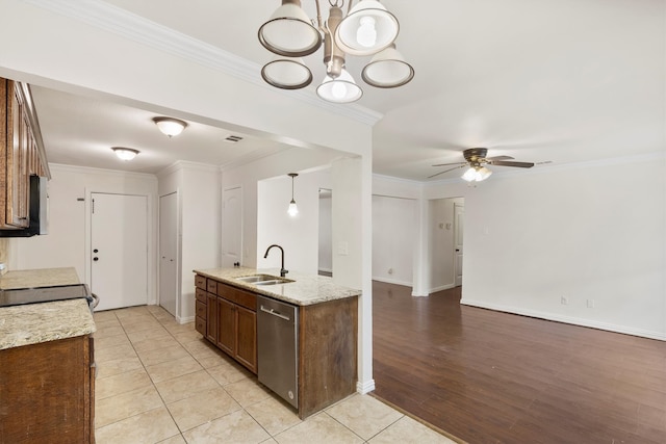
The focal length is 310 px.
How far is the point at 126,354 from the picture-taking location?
3.44m

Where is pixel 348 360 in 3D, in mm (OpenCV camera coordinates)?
(124, 1139, 2580)

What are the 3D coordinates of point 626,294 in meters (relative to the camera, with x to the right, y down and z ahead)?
(3.99, 0.99, 4.26)

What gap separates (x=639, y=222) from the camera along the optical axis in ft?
13.7

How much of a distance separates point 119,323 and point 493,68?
212 inches

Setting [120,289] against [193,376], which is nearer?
[193,376]

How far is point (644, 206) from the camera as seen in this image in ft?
13.6

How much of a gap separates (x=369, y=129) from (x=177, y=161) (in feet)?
10.1

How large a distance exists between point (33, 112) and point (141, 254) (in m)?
3.60

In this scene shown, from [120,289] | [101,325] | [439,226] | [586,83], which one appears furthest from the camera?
[439,226]

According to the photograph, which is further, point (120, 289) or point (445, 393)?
point (120, 289)

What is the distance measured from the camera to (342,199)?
284 cm

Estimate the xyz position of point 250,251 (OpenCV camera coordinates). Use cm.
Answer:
(-110, 39, 416)

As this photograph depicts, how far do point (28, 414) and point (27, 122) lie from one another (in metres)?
1.79

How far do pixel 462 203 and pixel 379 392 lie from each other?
600cm

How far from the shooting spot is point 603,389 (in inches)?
109

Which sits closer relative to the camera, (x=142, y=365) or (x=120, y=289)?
(x=142, y=365)

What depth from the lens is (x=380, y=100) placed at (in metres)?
2.47

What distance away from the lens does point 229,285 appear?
3141mm

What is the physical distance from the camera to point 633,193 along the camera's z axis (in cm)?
422

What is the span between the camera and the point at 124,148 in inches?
148

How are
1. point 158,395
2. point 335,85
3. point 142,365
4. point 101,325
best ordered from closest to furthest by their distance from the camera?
point 335,85 < point 158,395 < point 142,365 < point 101,325

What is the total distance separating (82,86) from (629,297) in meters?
6.09
